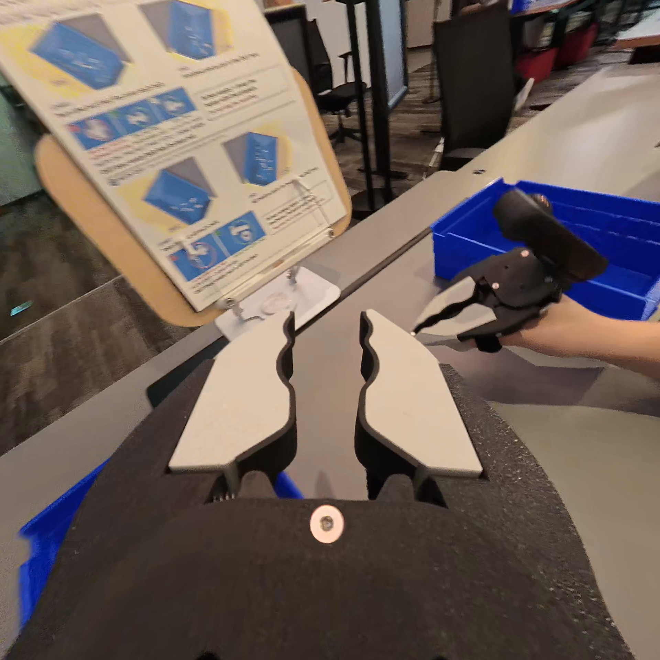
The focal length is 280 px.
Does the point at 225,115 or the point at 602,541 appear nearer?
the point at 602,541

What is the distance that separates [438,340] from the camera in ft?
1.006

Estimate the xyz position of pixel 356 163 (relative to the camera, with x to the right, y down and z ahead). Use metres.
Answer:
(0.279, -1.769, 2.934)

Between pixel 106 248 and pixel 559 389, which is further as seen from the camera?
pixel 559 389

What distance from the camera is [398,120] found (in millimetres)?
3599

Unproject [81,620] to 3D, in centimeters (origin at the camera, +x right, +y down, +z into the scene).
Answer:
(-3.5, 4.1, 3.9)

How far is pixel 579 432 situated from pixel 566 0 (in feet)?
14.632

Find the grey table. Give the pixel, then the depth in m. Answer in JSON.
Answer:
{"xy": [589, 143], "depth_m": 0.821}

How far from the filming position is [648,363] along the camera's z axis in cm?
26.3

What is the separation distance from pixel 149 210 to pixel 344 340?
1.045ft

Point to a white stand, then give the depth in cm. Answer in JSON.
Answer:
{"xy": [309, 292], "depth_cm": 56.7}

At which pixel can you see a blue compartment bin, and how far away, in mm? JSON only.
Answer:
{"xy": [589, 228], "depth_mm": 461}

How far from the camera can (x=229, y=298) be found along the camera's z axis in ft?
1.204

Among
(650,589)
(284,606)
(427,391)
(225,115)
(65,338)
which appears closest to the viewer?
(284,606)

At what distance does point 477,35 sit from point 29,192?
23.106ft

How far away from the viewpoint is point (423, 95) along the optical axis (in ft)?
13.526

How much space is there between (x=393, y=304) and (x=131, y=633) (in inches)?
19.53

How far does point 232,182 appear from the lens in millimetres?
357

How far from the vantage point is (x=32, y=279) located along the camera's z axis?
8.783 feet

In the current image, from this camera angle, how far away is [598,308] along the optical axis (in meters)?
0.337
